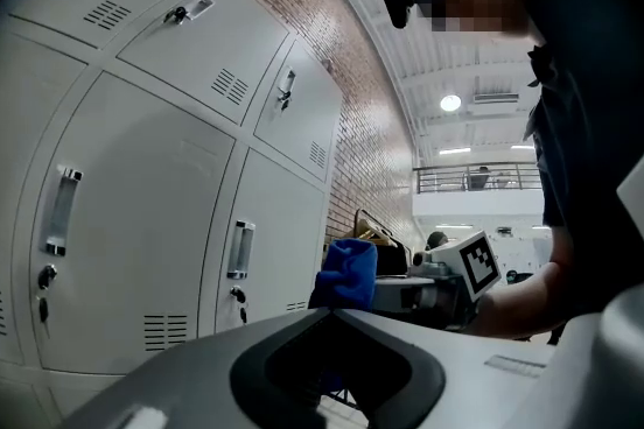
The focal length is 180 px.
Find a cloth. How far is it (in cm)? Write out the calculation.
Position in the image: (348, 271)
Opposite edges: (320, 271), (376, 276)
Apparent size = √((376 - 320)² + (276 - 271)²) = 56 px
Physical size ≈ 5.0 cm
Depth = focal length × physical size / apparent size = 180 × 5.0 / 56 = 16.1 cm
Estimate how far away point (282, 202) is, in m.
0.392
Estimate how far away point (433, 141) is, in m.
4.277
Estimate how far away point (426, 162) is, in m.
4.824
